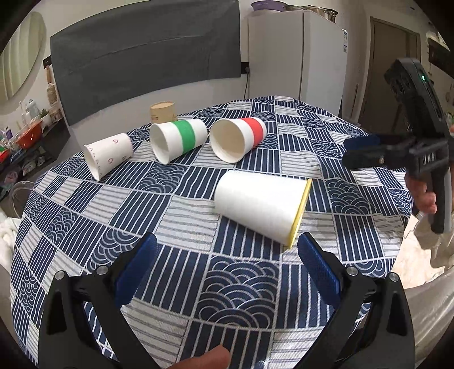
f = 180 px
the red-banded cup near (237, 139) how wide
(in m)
approx. 0.07 m

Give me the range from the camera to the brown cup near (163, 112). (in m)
approx. 0.29 m

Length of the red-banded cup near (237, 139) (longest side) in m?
approx. 0.10 m

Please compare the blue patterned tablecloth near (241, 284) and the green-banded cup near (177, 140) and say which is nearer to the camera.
the blue patterned tablecloth

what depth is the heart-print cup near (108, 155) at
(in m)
approx. 0.25 m

